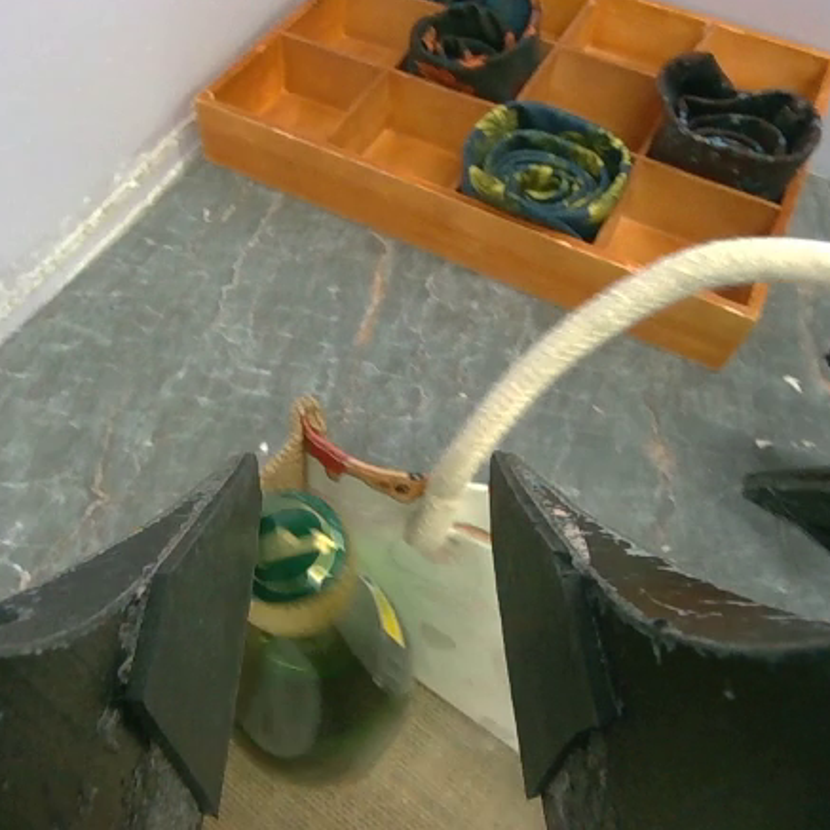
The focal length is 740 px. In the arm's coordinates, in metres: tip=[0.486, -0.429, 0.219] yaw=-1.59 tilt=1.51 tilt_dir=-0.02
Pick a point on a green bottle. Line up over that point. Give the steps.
Green bottle: pixel (327, 679)
Spot straight below the gripper: (375, 588)
Offset right in the image ≈ -0.013 m
Offset up in the image ≈ -0.024 m
Image right, in the arm's axes = (cos(yaw), sin(yaw)) = (cos(-1.59), sin(-1.59)) = (-0.019, -1.000)
Image up, in the arm's axes = (-sin(yaw), cos(yaw)) = (1.000, -0.019)
Move = offset right * image right + offset up * image up = -0.013 * (-0.019, -1.000) + (-0.024) * (1.000, -0.019) = (-0.024, 0.013) m
Goal = tip + move = (0.486, -0.429) + (-0.024, 0.013) = (0.462, -0.416) m
Length of the move = sqrt((-0.024)^2 + 0.013^2) = 0.027 m
Lined up to begin with (within 0.02 m)? 0.027 >= 0.02, so no
